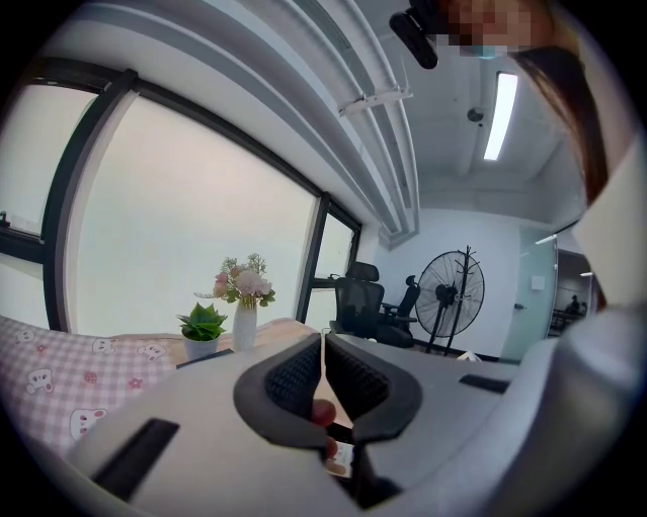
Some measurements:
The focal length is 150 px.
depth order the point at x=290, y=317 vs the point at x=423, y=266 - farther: the point at x=423, y=266
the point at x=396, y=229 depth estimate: 2.68 metres
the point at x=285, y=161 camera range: 1.03 metres
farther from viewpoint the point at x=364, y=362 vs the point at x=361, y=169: the point at x=361, y=169
